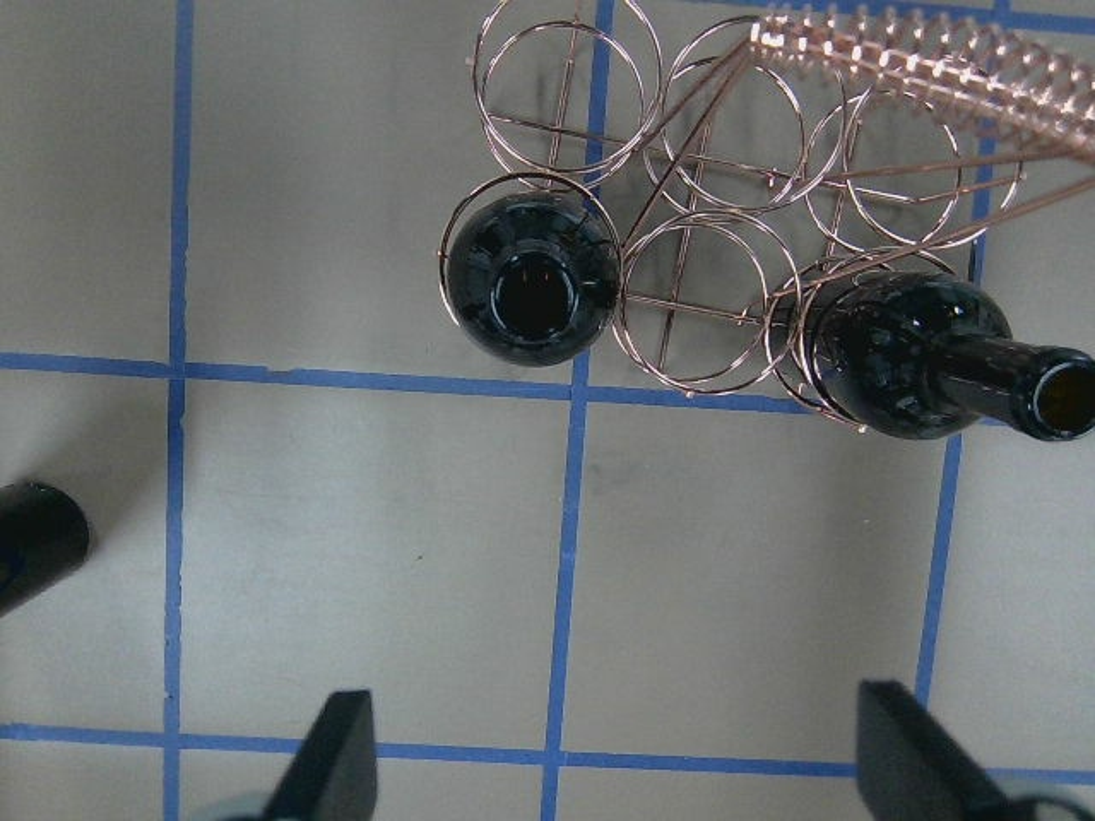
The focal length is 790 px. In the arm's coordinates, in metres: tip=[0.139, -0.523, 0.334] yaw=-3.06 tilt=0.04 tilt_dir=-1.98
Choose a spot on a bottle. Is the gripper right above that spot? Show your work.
Bottle: pixel (534, 260)
Where the gripper would land: (562, 475)
Offset right in the picture ≈ -0.014 m
Offset up in the picture ≈ 0.097 m
Picture right, in the arm's axes = (cos(yaw), sin(yaw)) = (cos(-3.06), sin(-3.06)) = (-0.997, -0.082)
Picture up, in the arm's axes = (-sin(yaw), cos(yaw)) = (0.082, -0.997)
Move = offset right × picture right + offset up × picture up = -0.014 × (-0.997, -0.082) + 0.097 × (0.082, -0.997) = (0.022, -0.096) m
Goal = tip + move = (0.139, -0.523) + (0.022, -0.096) = (0.161, -0.619) m
Distance to move = √(0.022² + (-0.096)²) = 0.098 m
Lined up (within 0.02 m)? 0.098 ≥ 0.02, so no
